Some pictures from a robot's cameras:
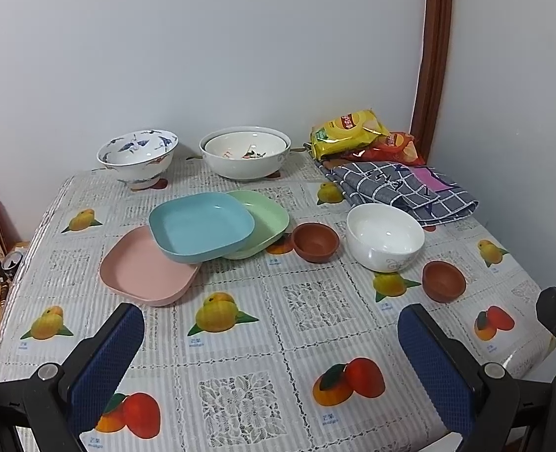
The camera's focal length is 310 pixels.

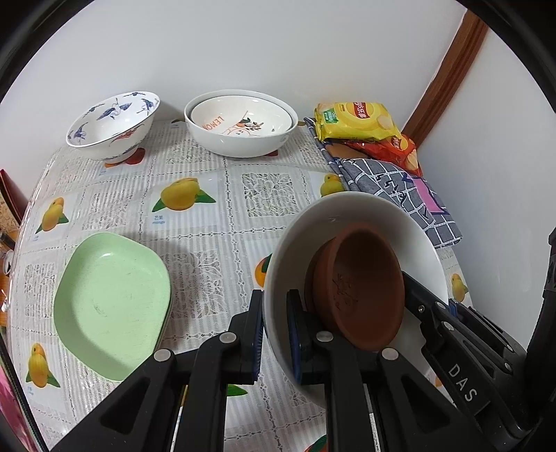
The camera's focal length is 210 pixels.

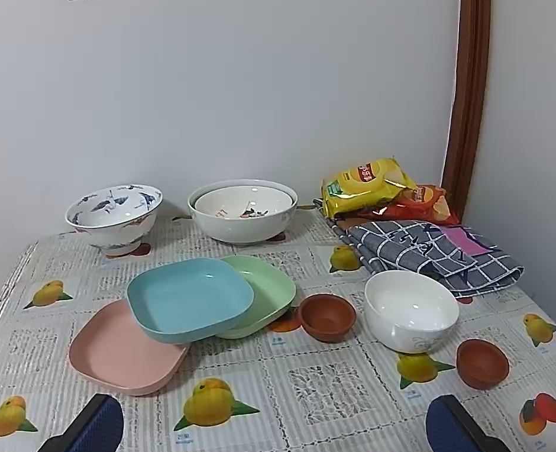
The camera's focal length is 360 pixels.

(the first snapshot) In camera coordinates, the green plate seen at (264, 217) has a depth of 52.7 centimetres.
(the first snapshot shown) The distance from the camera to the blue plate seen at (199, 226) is 45.7 centimetres.
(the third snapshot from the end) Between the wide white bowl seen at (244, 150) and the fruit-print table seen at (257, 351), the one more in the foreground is the fruit-print table.
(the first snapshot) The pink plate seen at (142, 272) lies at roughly 41.1 centimetres from the camera.
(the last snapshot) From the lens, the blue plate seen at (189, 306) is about 43.4 centimetres away.
